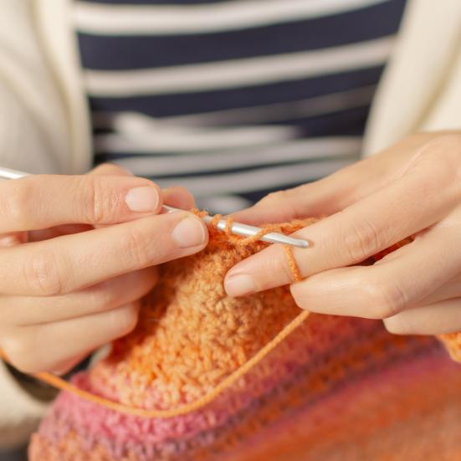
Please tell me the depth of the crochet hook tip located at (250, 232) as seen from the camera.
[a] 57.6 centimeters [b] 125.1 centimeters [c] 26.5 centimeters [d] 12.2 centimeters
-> [c]
